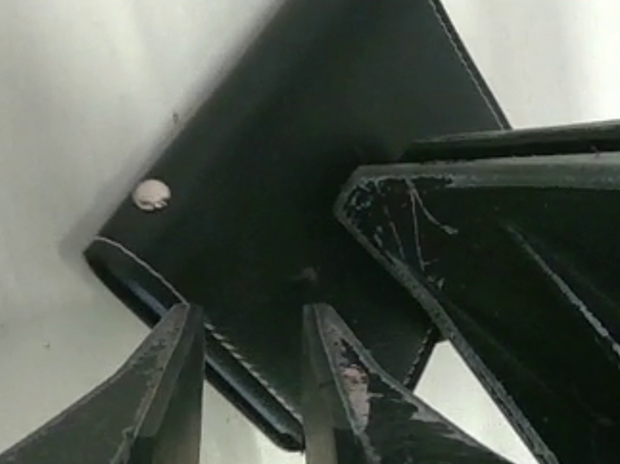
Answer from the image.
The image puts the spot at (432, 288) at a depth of 161 millimetres.
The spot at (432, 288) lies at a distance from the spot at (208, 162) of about 51 millimetres.
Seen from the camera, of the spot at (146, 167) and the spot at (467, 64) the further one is the spot at (467, 64).
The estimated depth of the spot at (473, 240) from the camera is 154 millimetres.
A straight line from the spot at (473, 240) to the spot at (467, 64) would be 79 millimetres long.
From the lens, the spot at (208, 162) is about 166 millimetres away.
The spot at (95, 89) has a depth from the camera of 161 millimetres.
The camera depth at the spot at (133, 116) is 166 millimetres.
